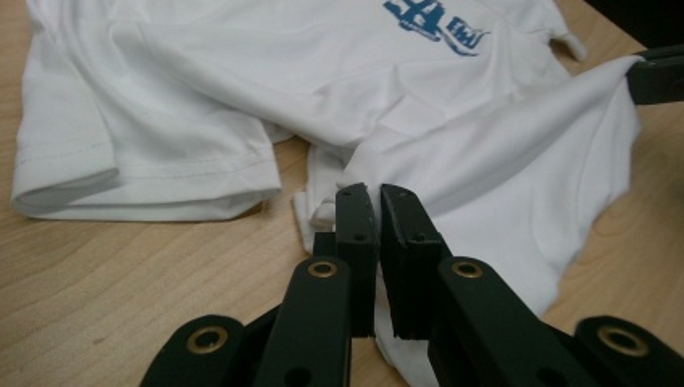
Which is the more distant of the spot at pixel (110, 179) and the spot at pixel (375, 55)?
The spot at pixel (375, 55)
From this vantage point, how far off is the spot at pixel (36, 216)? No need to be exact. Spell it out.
Twelve centimetres
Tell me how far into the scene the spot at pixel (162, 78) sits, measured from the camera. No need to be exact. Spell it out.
Seventeen centimetres
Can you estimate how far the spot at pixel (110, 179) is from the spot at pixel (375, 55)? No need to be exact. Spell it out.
Sixteen centimetres
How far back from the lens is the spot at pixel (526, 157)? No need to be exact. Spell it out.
Fifteen centimetres
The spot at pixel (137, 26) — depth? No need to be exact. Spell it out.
Eighteen centimetres
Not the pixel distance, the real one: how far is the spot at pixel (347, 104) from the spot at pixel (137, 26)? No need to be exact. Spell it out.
Eleven centimetres
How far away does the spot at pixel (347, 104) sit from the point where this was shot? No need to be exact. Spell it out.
Eighteen centimetres
